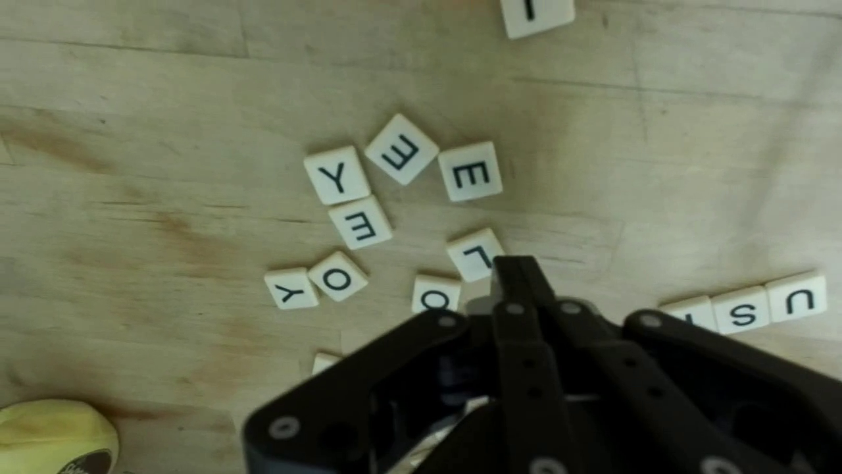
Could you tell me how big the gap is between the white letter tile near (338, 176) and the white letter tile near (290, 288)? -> About 35 millimetres
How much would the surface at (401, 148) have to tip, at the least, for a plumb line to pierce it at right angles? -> About 1 deg
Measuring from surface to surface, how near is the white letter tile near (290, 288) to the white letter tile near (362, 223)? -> About 24 millimetres
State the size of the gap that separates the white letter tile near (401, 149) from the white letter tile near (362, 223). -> About 12 millimetres
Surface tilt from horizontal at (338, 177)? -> About 2 deg
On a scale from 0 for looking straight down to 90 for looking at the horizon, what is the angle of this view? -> About 35 deg
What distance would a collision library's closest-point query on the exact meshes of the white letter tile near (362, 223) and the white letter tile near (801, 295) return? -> About 141 millimetres
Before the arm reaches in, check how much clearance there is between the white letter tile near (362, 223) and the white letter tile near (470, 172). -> About 26 millimetres
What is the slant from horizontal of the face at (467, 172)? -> About 1 deg
